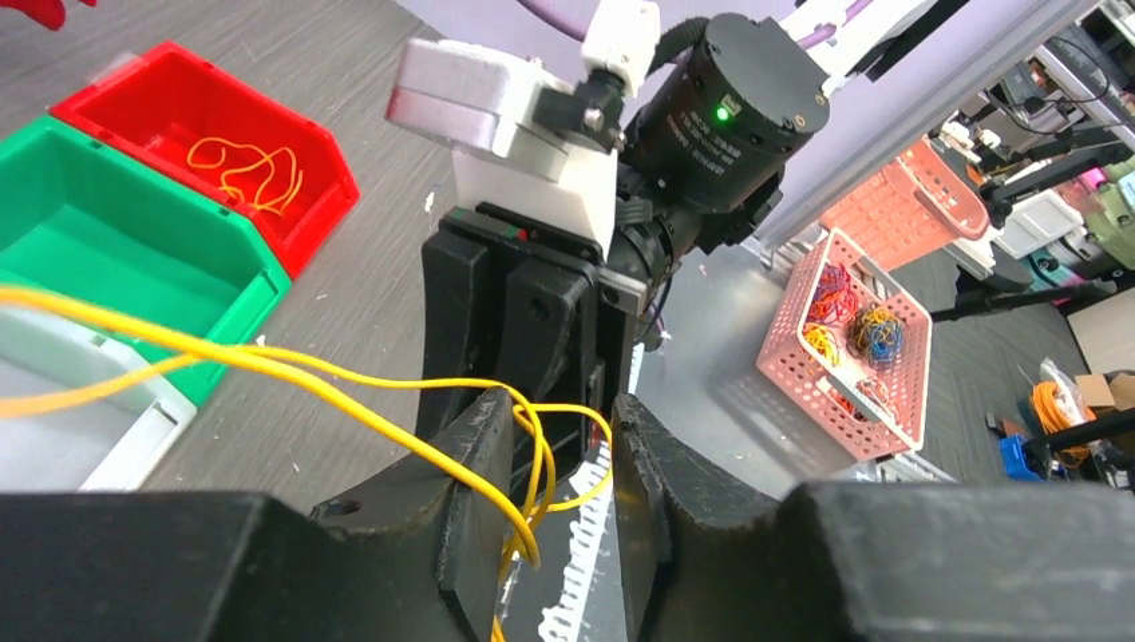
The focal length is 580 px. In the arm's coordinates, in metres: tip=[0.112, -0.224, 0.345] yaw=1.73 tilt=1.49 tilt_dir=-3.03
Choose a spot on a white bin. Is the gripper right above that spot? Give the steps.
White bin: at (93, 447)
Spot straight below the gripper: (330, 596)
Error right in the picture: about -0.163 m
Error up in the picture: about 0.075 m
Picture right, in the arm's axes = (cos(yaw), sin(yaw)) = (cos(1.73), sin(1.73)) = (-0.159, 0.987)
Picture up, in the arm's axes = (-sin(yaw), cos(yaw)) = (-0.987, -0.159)
Move = error right * picture right + error up * picture up = -0.163 * (-0.159, 0.987) + 0.075 * (-0.987, -0.159) = (-0.048, -0.173) m
Target = tip + move = (0.112, -0.224) + (-0.048, -0.173) = (0.064, -0.397) m
Distance to move = sqrt((-0.048)^2 + (-0.173)^2) = 0.180 m
Lined up (within 0.02 m)? 0.180 >= 0.02, so no
